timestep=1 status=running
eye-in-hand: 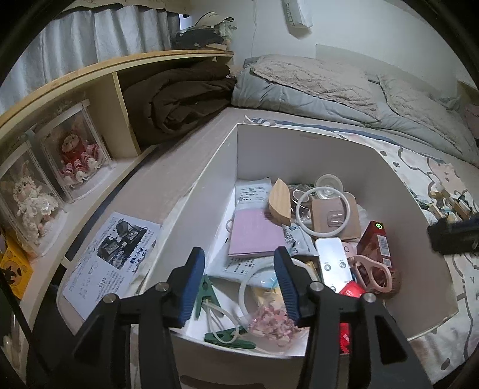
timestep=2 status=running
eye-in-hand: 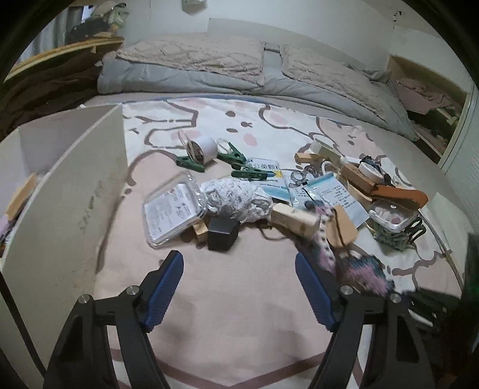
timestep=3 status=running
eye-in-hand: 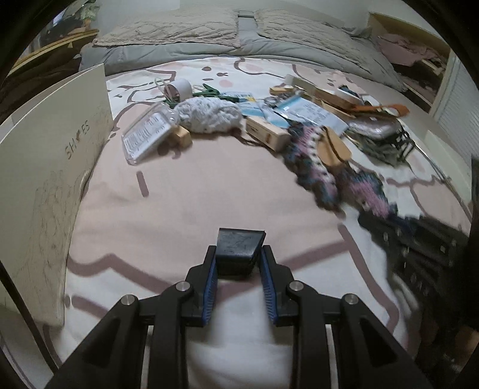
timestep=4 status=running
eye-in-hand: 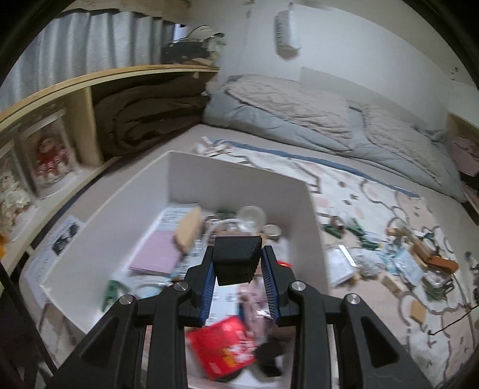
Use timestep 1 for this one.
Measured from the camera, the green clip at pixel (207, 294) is 0.184 metres away.
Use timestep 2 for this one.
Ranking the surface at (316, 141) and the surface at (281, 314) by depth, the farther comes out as the surface at (316, 141).
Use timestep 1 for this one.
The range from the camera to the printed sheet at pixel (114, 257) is 0.243 metres.
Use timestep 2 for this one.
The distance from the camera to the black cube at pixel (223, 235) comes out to 0.170 metres.
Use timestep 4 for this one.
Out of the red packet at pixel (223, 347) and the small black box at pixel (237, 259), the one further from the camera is the red packet.
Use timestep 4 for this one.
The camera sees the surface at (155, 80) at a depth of 0.568 metres.
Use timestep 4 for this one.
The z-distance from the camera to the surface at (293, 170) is 0.535 metres.
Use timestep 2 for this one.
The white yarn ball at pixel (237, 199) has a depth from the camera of 0.189 metres.
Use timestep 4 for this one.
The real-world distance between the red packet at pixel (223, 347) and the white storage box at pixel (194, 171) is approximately 0.286 metres.
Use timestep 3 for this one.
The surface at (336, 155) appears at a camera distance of 0.173 metres.
